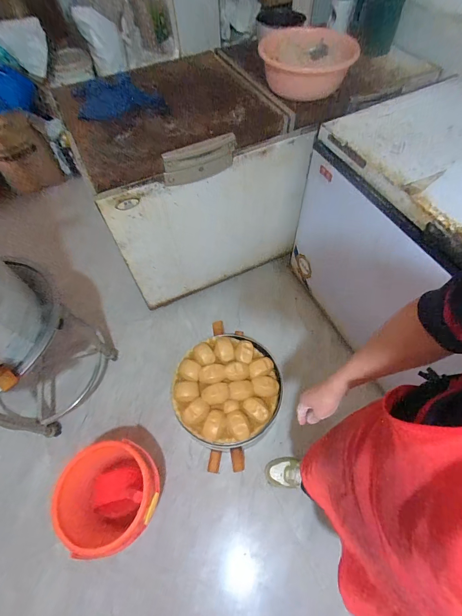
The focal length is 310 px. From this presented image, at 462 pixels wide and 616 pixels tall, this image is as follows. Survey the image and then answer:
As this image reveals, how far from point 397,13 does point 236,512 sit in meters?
2.18

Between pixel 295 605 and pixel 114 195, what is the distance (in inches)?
59.73

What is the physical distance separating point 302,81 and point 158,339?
1275 mm

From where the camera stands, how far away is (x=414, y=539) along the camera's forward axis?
0.28 m

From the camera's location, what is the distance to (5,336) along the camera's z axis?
0.85 meters

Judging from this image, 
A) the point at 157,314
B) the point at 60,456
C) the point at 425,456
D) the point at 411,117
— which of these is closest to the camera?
the point at 425,456

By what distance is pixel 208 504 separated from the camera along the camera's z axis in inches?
47.16

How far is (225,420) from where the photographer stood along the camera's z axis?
3.689 ft

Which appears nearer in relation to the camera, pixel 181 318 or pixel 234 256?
pixel 234 256

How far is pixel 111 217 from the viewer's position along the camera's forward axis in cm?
105.7

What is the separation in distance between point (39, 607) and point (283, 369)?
4.191 ft

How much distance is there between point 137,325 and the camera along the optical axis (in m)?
1.63

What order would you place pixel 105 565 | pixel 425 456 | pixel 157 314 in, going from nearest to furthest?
pixel 425 456 → pixel 105 565 → pixel 157 314

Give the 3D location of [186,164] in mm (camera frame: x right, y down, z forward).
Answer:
(-147, -476, 1013)

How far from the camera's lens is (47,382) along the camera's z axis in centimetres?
140.6

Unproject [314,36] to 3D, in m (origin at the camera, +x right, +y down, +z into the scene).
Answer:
(0.276, -0.896, 1.010)

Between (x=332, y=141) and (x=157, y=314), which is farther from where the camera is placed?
(x=157, y=314)

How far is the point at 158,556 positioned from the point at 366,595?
0.85 m

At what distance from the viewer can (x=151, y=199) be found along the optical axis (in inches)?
42.22

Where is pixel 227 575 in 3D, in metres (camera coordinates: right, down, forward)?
(-0.012, 0.962, 1.099)

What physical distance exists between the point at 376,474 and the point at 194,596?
1.13 m

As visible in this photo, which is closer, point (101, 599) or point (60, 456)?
point (101, 599)

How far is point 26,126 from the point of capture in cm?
183.9
